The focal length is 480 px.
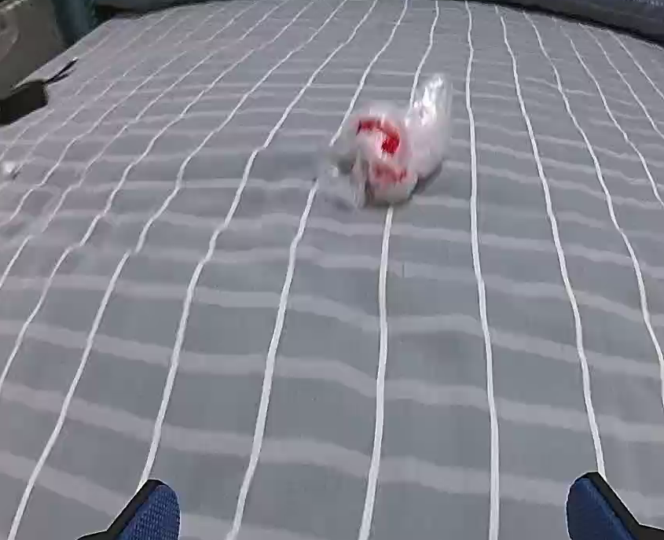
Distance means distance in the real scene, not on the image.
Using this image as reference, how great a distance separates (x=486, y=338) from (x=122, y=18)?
2.983 feet

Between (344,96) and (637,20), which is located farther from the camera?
(637,20)

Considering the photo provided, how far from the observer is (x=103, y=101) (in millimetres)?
476

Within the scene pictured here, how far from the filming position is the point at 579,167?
32.7cm

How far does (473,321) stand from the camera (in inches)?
8.65

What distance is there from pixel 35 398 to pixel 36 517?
0.062 m

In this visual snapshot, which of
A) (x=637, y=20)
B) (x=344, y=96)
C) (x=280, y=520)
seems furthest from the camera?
(x=637, y=20)

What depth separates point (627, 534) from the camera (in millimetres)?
70

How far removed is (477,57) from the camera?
51.2 cm

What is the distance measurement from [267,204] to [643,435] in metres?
0.245

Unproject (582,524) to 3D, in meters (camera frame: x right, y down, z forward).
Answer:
(0.058, 0.057, 0.089)

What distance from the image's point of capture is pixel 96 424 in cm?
19.1

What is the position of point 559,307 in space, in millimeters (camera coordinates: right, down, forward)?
(114, 16, 225)

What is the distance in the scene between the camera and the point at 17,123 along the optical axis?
0.469 meters

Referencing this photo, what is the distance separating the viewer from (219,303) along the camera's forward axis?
236mm

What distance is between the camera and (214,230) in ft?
0.926

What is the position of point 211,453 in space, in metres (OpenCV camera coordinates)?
(-0.050, 0.072, 0.181)

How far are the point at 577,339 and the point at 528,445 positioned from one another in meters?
0.068

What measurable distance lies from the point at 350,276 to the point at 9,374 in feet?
0.619

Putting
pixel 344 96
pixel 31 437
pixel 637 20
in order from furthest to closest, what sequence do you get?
pixel 637 20, pixel 344 96, pixel 31 437

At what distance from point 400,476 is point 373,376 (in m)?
0.046

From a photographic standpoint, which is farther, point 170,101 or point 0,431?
point 170,101

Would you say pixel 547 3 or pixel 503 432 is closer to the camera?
pixel 503 432
